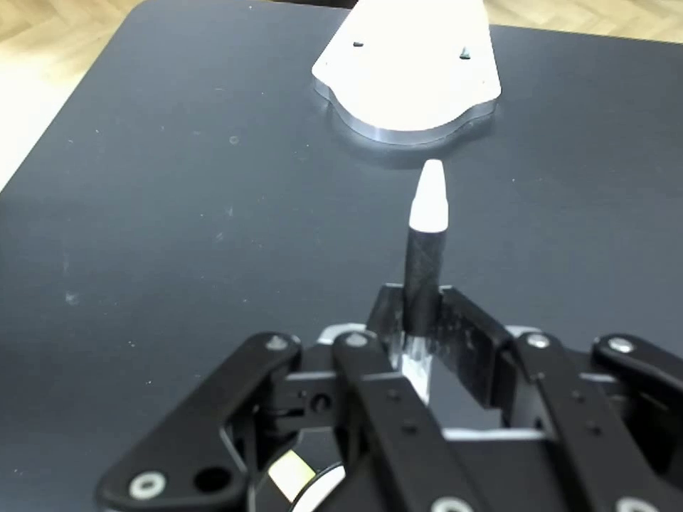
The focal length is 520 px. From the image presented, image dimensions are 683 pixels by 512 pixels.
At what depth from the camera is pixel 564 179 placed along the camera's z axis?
0.48 metres

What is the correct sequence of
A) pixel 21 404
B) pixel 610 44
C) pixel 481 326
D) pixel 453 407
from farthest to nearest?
1. pixel 610 44
2. pixel 21 404
3. pixel 481 326
4. pixel 453 407

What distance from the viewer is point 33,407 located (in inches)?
14.40

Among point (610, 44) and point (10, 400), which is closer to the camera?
point (10, 400)

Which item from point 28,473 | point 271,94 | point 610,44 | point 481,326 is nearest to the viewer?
point 481,326

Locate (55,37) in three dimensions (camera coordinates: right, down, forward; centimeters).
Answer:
(-100.1, -76.7, 180.7)

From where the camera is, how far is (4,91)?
166.2 cm

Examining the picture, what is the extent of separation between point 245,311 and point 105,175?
20.6 centimetres

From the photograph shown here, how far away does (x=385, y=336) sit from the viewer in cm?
13.5

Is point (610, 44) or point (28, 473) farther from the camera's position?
point (610, 44)

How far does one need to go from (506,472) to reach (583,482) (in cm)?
1.5

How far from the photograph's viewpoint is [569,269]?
428 millimetres

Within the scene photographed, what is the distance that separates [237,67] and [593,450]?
1.851ft

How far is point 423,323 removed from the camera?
16.1 cm

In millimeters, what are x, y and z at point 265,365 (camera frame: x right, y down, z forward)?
(-17, 24, 114)

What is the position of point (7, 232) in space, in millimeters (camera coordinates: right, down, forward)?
(-293, -21, 451)

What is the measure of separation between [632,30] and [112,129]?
6.305 ft

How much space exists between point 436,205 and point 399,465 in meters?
0.08

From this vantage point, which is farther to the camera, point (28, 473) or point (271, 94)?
point (271, 94)

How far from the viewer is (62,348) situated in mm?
391

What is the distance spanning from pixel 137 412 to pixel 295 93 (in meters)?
0.35

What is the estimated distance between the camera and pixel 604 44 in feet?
1.93

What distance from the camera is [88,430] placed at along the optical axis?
356mm
